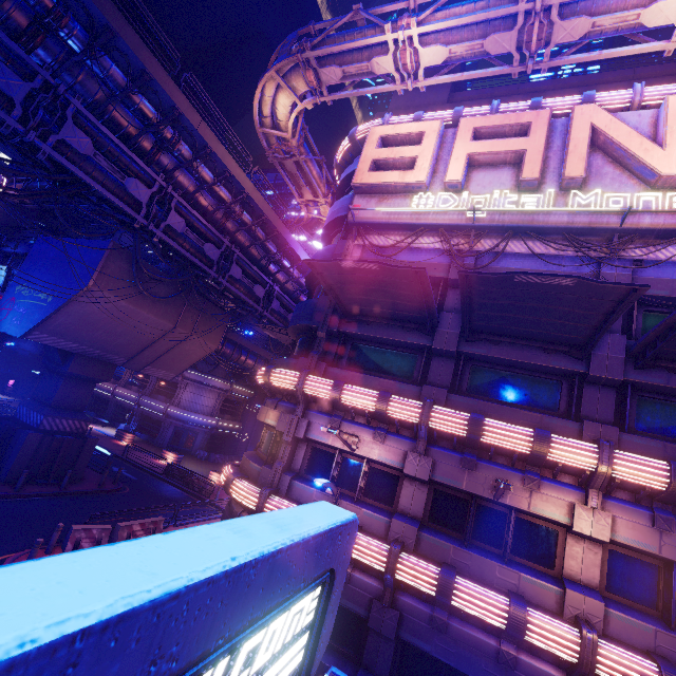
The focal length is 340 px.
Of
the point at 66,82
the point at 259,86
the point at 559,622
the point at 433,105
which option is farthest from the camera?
the point at 433,105

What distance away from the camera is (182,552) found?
102 cm

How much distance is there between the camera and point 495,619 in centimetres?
912

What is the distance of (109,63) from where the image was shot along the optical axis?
42.0 ft

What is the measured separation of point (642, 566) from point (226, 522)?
531 inches

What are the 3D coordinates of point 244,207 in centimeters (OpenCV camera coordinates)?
(-569, -794, 2058)

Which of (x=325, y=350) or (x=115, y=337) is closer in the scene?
(x=325, y=350)

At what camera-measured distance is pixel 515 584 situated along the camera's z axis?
9836 mm

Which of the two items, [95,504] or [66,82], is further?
[95,504]

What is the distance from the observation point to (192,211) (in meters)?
18.1

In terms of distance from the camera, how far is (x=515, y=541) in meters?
10.7

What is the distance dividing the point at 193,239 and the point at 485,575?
64.0 feet

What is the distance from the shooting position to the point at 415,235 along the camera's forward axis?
1475cm

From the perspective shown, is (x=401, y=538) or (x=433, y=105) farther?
(x=433, y=105)

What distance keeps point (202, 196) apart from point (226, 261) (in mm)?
5292

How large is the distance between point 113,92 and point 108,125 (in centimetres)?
217

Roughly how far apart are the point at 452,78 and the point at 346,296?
11.2 metres

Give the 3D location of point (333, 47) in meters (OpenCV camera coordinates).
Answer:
(-0.22, -13.20, 15.33)

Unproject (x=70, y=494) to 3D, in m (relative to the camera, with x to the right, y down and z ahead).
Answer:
(-15.34, 8.98, 19.36)

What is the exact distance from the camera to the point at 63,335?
747 inches

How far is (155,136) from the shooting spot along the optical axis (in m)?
15.3

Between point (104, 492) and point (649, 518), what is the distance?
86.8 feet

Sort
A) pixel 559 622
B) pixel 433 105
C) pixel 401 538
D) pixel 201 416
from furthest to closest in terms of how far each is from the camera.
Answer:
pixel 201 416
pixel 433 105
pixel 401 538
pixel 559 622
